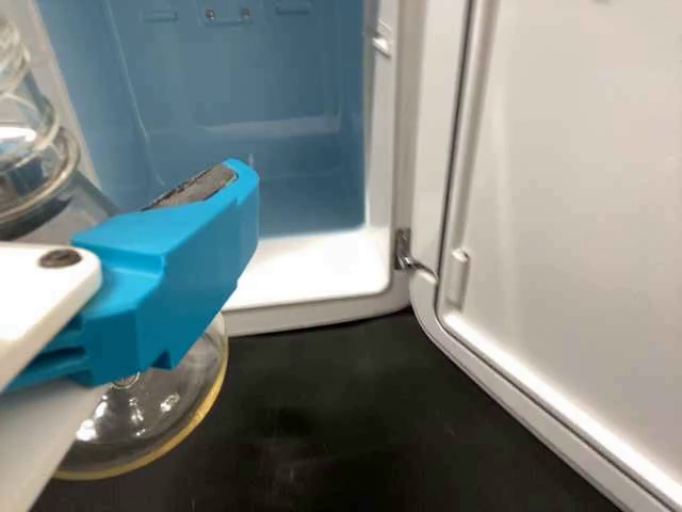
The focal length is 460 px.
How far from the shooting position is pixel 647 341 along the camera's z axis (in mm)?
202

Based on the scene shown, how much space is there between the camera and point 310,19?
1.411 feet

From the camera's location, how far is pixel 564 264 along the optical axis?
8.90 inches

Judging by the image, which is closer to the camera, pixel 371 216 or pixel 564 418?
pixel 564 418

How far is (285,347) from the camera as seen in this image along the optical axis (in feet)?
1.18

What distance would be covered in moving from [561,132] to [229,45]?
1.103 ft

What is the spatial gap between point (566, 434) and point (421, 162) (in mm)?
175

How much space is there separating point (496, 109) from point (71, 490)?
0.33 m

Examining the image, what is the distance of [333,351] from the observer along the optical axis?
352mm

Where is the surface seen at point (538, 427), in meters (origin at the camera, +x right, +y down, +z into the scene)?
(0.116, 0.101, 0.276)

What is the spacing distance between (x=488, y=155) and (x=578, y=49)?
0.214ft

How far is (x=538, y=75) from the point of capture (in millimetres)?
206

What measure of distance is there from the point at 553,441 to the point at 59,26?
0.41 metres

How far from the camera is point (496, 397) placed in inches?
11.90

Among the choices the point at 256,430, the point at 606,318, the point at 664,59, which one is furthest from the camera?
the point at 256,430

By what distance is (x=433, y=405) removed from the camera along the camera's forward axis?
1.013 feet

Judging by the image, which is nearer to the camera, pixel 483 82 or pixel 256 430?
pixel 483 82

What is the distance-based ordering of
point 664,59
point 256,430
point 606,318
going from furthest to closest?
point 256,430 → point 606,318 → point 664,59

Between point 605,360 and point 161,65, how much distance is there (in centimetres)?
42.8

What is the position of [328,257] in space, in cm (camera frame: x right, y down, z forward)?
(-1.1, 0.2, 39.4)

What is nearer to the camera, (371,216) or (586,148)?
(586,148)

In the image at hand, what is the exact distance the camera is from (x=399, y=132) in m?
0.29

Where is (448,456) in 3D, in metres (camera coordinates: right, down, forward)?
(0.064, 0.121, 0.281)
